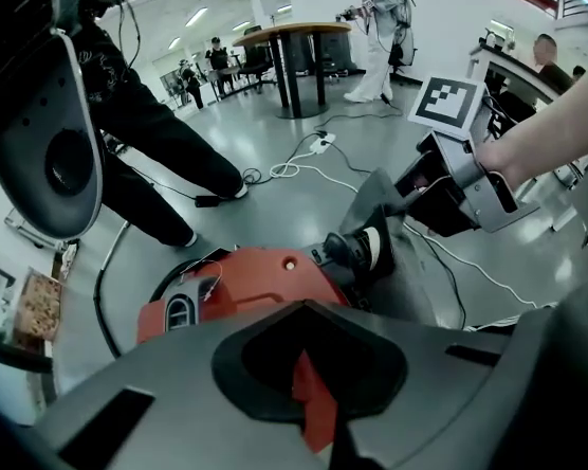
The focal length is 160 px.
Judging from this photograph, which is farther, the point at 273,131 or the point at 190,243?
the point at 273,131

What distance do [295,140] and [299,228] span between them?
75.4 cm

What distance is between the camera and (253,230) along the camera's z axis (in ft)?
2.289

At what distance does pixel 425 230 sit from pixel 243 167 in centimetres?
105.3

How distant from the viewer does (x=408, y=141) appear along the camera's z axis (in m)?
0.879

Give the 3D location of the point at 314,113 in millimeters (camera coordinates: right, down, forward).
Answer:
(184, -1148, 1269)

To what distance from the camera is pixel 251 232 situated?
2.278ft

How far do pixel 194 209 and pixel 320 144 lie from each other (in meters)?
0.888

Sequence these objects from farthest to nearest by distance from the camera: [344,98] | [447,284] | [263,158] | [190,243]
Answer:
[344,98] → [263,158] → [190,243] → [447,284]

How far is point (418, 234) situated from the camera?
0.550 meters

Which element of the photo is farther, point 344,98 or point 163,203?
point 344,98

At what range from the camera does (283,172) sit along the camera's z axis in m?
0.863

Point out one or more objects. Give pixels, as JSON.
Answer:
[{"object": "vacuum cleaner", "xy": [247, 286]}, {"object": "round table", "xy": [289, 31]}, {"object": "white power strip", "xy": [324, 142]}]

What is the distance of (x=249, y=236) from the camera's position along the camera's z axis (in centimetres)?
68.6

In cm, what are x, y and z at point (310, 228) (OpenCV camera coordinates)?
(6.8, -2.8, 65.8)

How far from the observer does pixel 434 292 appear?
1.477ft

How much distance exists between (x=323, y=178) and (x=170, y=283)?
0.893m

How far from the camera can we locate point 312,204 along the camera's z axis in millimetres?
714
